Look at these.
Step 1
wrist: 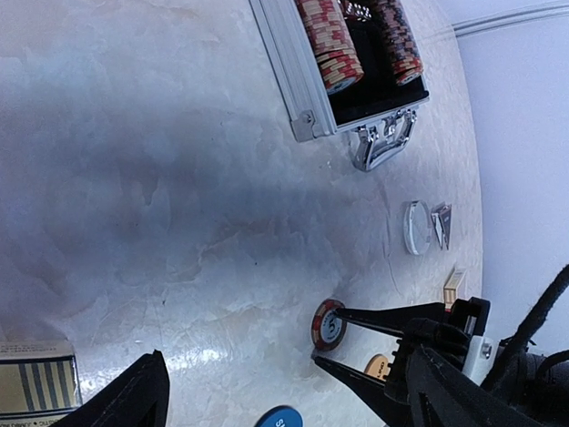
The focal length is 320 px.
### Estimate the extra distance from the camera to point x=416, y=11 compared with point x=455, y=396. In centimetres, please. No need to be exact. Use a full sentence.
Seen from the camera, point x=416, y=11 lies further off than point x=455, y=396 by about 37 centimetres.

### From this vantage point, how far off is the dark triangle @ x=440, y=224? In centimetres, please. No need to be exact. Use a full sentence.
Seen from the camera, the dark triangle @ x=440, y=224 lies at a depth of 40 centimetres.

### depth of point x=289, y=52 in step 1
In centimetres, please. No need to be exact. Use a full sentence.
Measured from the camera, point x=289, y=52 in step 1 is 18 centimetres away.

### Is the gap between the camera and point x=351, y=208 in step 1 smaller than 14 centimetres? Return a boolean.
False

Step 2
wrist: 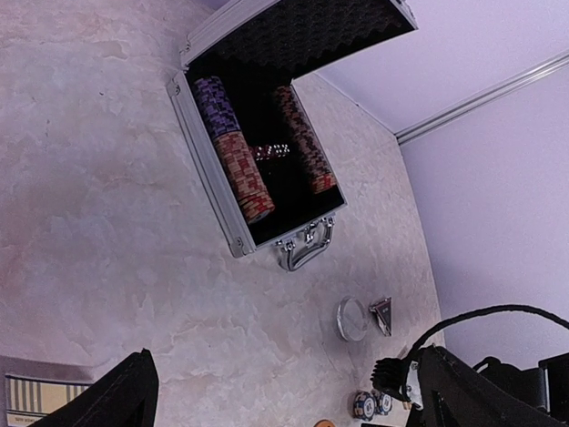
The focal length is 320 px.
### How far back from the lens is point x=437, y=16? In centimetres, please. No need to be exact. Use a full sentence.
Point x=437, y=16 is at a depth of 51 centimetres.

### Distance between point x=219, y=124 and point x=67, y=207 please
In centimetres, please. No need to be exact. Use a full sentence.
The straight-line distance between point x=219, y=124 and point x=67, y=207 is 17 centimetres.

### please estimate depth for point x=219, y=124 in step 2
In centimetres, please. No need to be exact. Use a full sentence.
The estimated depth of point x=219, y=124 in step 2 from the camera is 31 centimetres.

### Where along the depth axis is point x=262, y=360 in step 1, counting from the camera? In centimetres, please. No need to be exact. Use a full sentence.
From where the picture was taken, point x=262, y=360 in step 1 is about 18 centimetres away.

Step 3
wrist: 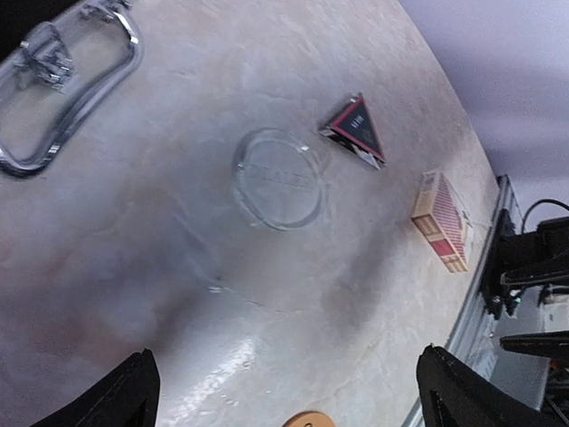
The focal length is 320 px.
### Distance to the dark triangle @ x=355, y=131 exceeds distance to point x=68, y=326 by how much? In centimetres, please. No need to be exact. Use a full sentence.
The dark triangle @ x=355, y=131 is farther from the camera than point x=68, y=326 by 13 centimetres.

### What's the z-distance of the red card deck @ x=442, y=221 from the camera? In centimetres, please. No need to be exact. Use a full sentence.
The distance from the camera to the red card deck @ x=442, y=221 is 27 centimetres.

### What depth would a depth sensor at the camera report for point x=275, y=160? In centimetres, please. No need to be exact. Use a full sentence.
Point x=275, y=160 lies at roughly 20 centimetres from the camera.

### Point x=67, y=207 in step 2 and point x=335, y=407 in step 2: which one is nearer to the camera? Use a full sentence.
Looking at point x=67, y=207 in step 2 and point x=335, y=407 in step 2, the camera sits closer to point x=67, y=207 in step 2.

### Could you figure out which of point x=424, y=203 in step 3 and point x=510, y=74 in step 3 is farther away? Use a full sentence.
Comparing point x=510, y=74 in step 3 and point x=424, y=203 in step 3, the more distant object is point x=510, y=74 in step 3.

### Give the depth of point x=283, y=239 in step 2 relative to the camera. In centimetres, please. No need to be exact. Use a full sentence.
Point x=283, y=239 in step 2 sits 34 centimetres from the camera.

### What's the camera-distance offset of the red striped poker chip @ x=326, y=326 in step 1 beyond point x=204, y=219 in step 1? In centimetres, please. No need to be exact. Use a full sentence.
From the viewpoint, the red striped poker chip @ x=326, y=326 in step 1 is farther than point x=204, y=219 in step 1 by approximately 6 centimetres.

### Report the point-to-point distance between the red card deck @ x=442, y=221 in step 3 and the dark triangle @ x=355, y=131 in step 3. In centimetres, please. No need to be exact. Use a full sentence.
The direct distance between the red card deck @ x=442, y=221 in step 3 and the dark triangle @ x=355, y=131 in step 3 works out to 12 centimetres.

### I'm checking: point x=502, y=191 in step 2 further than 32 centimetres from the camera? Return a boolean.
True

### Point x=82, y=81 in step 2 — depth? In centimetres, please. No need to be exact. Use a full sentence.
The camera is separated from point x=82, y=81 in step 2 by 25 centimetres.

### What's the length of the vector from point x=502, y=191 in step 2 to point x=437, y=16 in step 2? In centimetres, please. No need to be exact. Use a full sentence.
The real-world distance between point x=502, y=191 in step 2 and point x=437, y=16 in step 2 is approximately 47 centimetres.

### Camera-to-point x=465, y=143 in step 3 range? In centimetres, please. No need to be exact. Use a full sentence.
From where the picture was taken, point x=465, y=143 in step 3 is about 42 centimetres away.

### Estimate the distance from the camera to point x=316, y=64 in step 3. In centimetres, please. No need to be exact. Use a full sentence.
Measured from the camera, point x=316, y=64 in step 3 is 25 centimetres away.

